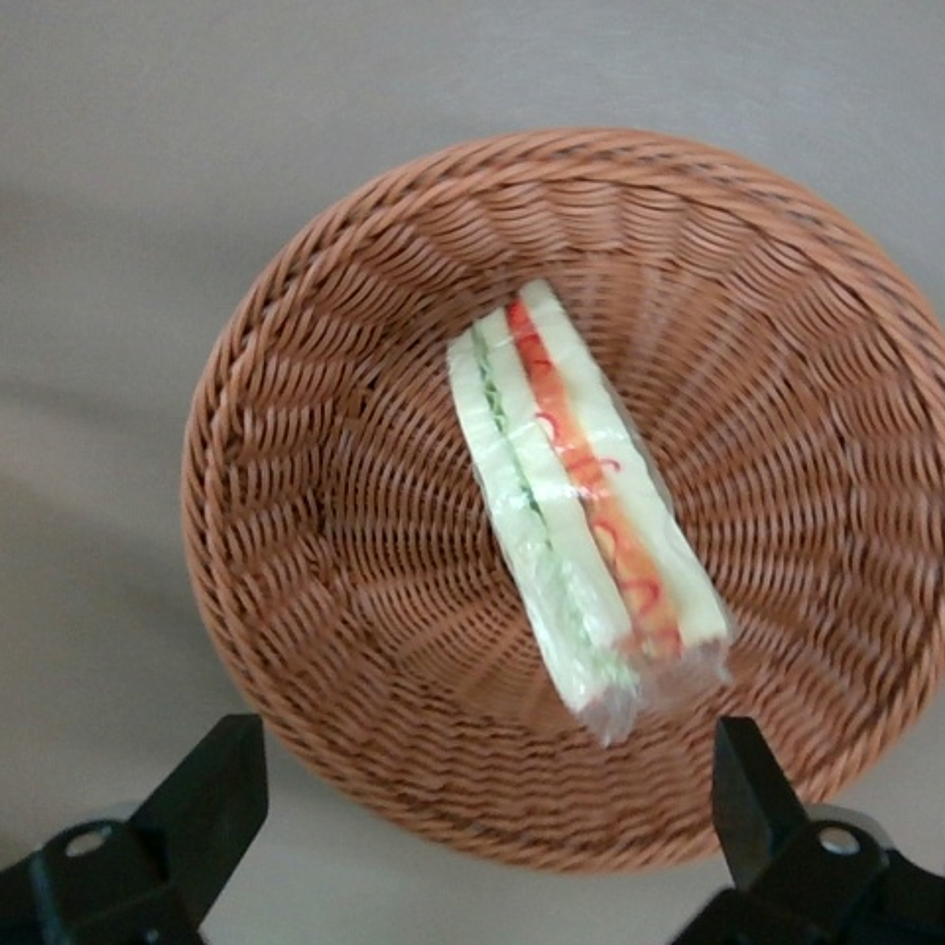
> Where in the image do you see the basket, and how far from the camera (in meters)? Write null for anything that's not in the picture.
(312, 394), 0.294 meters
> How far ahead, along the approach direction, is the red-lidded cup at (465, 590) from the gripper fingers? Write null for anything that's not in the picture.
null
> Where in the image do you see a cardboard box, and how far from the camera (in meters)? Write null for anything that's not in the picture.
null
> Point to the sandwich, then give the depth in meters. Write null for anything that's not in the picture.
(575, 518), 0.227 meters
